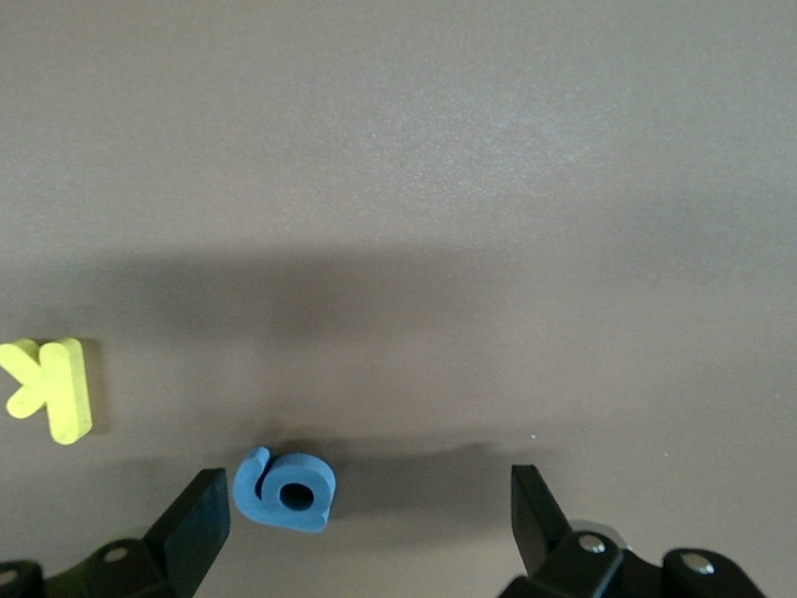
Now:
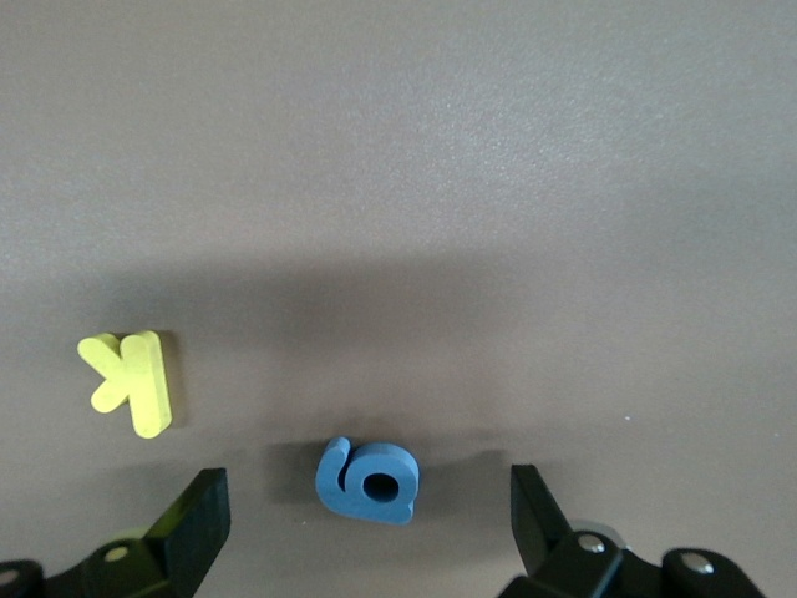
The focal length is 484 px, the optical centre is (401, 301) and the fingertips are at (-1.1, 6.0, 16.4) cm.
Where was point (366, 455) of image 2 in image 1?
[284, 465]
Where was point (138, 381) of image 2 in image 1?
[57, 388]
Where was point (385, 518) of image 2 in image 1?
[300, 526]
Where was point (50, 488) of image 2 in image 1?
out of view
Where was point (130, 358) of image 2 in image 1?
[48, 365]
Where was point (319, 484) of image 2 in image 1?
[236, 492]
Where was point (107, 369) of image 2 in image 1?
[24, 375]
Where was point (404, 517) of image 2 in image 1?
[318, 525]
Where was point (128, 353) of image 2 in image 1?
[47, 360]
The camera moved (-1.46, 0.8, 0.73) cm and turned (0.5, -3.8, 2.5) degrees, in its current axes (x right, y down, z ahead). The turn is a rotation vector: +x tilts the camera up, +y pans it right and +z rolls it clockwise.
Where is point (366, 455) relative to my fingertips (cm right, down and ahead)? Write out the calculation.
Same point in image 1: (284, 465)
Lens distortion: small
With the camera's turn undone = (284, 465) rotated by (-0.5, 3.8, -2.5) degrees = (324, 472)
Parallax in x = 324 - 366 = -42 px
Pixels from centre = 324 - 401 = -77 px
Depth = (focal length * move right - pixels from centre * move ahead) / parallax = (484 * (-1.46) - (-77) * 0.73) / (-42) = (-706.64 - (-56.21)) / (-42) = -650.43 / (-42) = 15.5 cm
Right of the camera = (x - centre x) * depth / focal length = (366 - 401) * 15.5 / 484 = -1.1 cm
Down from the camera = (y - centre y) * depth / focal length = (455 - 301) * 15.5 / 484 = 4.9 cm
From the fingertips = (right, down, depth) - fingertips = (-1.1, 4.9, 15.5) - (-1.1, 6.0, 16.4) = (0.0, -1.1, -0.9) cm
Is that point where the fingertips would close? maybe
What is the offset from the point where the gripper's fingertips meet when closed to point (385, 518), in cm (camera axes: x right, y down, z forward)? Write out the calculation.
Same point in image 1: (300, 526)
Lens distortion: small
With the camera's turn undone = (300, 526) rotated by (-0.5, 3.8, -2.5) degrees = (343, 532)
Parallax in x = 343 - 385 = -42 px
Pixels from centre = 343 - 401 = -58 px
Depth = (focal length * move right - pixels from centre * move ahead) / parallax = (484 * (-1.46) - (-58) * 0.73) / (-42) = (-706.64 - (-42.34)) / (-42) = -664.3 / (-42) = 15.8 cm
Right of the camera = (x - centre x) * depth / focal length = (385 - 401) * 15.8 / 484 = -0.5 cm
Down from the camera = (y - centre y) * depth / focal length = (518 - 301) * 15.8 / 484 = 7.1 cm
From the fingertips = (right, down, depth) - fingertips = (-0.5, 7.1, 15.8) - (-1.1, 6.0, 16.4) = (0.6, 1.1, -0.6) cm
Is that point where the fingertips would close? maybe
